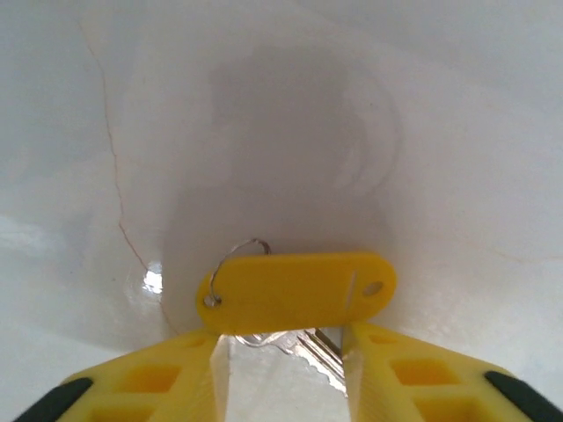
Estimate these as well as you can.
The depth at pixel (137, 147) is 77 mm.
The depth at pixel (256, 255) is 84 mm.
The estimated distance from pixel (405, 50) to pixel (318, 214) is 40 mm.
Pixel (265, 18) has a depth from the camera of 70 mm.
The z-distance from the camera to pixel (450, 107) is 76 mm.
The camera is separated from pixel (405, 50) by 72 mm.
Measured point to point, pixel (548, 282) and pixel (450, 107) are 54 mm apart.
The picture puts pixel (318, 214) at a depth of 82 mm.
